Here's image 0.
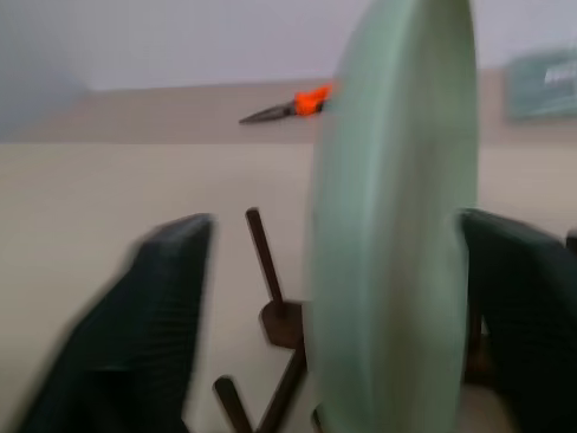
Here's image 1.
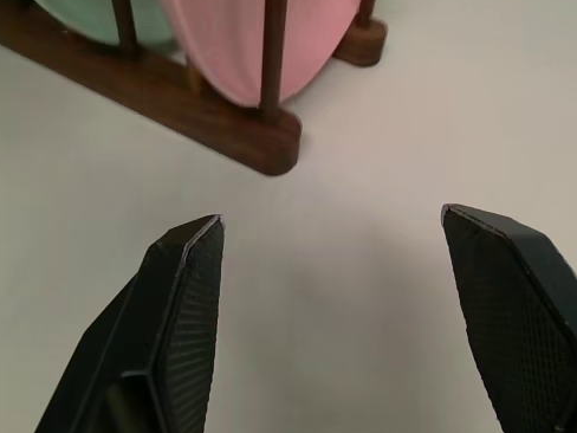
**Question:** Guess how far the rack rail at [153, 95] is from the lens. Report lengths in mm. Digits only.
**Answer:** 207

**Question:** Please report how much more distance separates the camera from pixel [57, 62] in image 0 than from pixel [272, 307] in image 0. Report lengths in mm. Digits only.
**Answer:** 585

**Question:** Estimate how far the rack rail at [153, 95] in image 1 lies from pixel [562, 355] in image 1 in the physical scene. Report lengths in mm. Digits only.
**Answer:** 189

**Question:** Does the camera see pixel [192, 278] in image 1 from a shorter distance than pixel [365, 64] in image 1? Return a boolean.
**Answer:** True

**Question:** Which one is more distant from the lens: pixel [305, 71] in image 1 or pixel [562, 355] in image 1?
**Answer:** pixel [305, 71] in image 1

